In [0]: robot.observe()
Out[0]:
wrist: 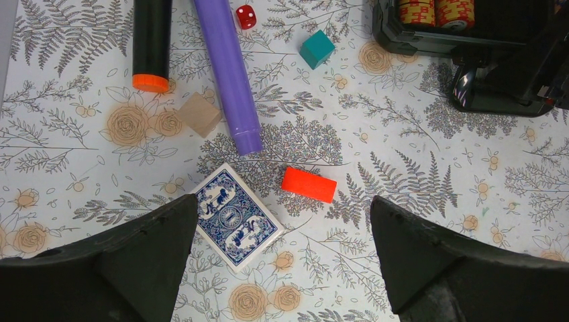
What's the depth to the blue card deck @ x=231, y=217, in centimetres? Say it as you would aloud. Twenty-eight centimetres
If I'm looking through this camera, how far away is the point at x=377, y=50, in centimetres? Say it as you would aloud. Thirty-three centimetres
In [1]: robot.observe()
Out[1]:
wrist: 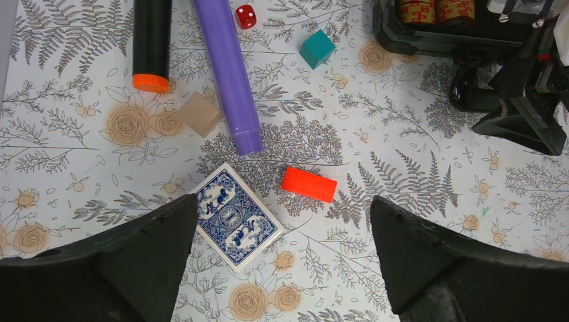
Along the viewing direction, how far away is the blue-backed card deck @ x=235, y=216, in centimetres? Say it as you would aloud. Twenty-eight centimetres
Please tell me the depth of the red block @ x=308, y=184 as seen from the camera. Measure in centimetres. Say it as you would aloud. Thirty centimetres
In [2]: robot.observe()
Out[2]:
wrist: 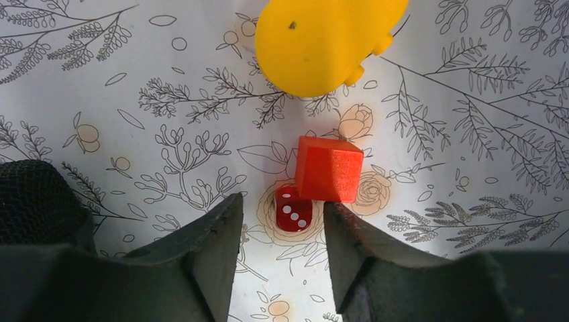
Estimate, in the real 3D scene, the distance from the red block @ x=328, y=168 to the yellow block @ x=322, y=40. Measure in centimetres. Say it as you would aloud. Five centimetres
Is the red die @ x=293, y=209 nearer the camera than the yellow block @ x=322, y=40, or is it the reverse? The yellow block
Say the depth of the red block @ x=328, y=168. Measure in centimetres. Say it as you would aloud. Twelve centimetres
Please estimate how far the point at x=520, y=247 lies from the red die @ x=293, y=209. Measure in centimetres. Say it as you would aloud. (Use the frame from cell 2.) Fifteen centimetres
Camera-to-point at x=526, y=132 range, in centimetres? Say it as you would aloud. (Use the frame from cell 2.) Fifteen centimetres
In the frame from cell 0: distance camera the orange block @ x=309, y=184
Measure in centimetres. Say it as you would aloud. Thirty centimetres
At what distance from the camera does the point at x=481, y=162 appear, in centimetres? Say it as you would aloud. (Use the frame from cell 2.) Sixteen centimetres
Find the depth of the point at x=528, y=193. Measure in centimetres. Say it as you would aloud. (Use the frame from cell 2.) Seventeen centimetres
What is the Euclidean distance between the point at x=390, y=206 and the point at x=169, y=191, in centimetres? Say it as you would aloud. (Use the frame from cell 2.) Twelve centimetres
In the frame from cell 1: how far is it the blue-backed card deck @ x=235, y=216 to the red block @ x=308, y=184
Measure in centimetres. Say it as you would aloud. Eight centimetres
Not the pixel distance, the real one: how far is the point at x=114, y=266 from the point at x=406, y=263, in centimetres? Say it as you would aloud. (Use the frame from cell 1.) Nine centimetres
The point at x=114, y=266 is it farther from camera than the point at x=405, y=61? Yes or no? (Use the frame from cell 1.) No
